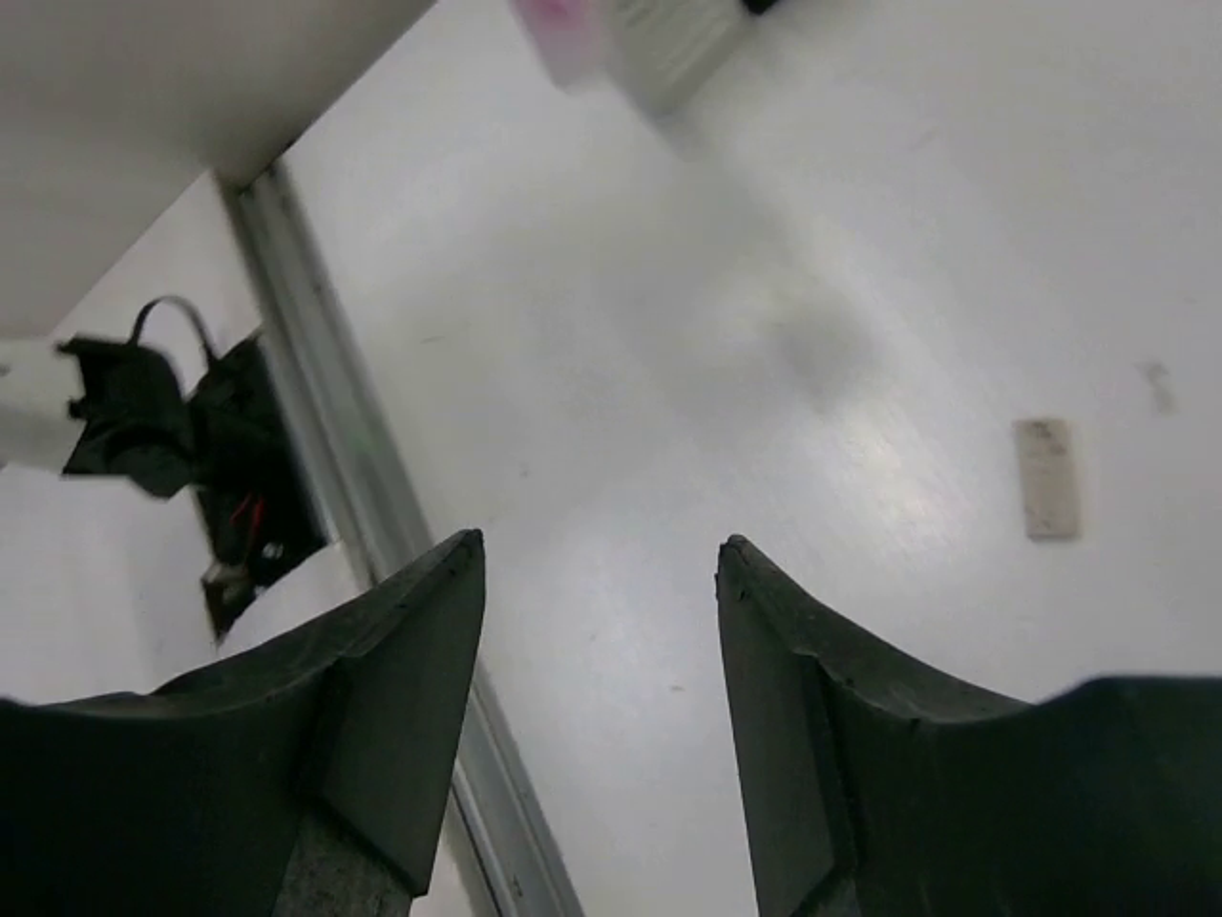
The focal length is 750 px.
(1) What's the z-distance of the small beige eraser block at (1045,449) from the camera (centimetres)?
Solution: It's roughly 34.3 centimetres from the lens.
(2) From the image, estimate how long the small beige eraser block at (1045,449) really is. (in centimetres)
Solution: About 5.5 centimetres, I think.
